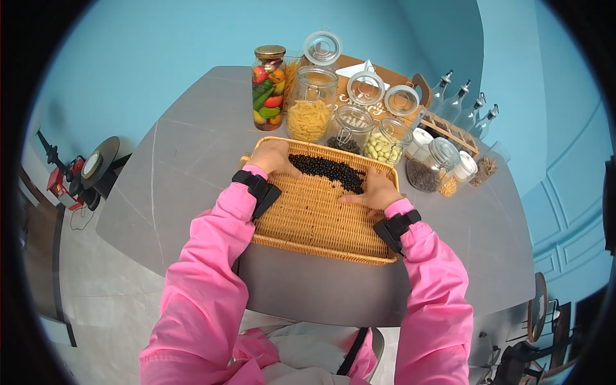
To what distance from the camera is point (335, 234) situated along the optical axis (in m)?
0.409

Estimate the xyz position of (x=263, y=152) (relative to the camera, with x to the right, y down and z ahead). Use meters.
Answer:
(-0.101, -0.097, 0.336)

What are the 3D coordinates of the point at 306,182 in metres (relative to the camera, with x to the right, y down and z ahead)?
(-0.032, -0.054, 0.453)

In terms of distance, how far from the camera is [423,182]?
1.716ft

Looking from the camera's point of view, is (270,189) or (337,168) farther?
(337,168)

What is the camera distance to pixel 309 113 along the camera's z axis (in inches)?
17.78

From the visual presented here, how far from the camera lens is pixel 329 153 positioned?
469mm

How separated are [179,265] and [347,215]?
345 mm

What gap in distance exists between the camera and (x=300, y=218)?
410 millimetres

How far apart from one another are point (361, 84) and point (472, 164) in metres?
0.496

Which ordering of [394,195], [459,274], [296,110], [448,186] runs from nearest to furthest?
1. [459,274]
2. [394,195]
3. [296,110]
4. [448,186]

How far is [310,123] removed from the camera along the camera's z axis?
1.446 ft

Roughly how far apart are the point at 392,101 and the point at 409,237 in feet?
1.184

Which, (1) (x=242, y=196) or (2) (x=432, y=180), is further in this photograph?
(2) (x=432, y=180)

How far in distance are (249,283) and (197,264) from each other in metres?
0.125

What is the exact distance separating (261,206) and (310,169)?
16.9cm

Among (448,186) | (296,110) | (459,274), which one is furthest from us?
(448,186)

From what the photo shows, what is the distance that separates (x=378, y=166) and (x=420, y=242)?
248 mm

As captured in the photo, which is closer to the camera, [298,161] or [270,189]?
[270,189]

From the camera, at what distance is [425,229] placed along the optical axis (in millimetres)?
292

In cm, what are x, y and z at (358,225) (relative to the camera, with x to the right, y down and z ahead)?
(8.5, 4.4, 42.8)

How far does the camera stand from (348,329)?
491 millimetres

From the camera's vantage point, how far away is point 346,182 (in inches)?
18.54
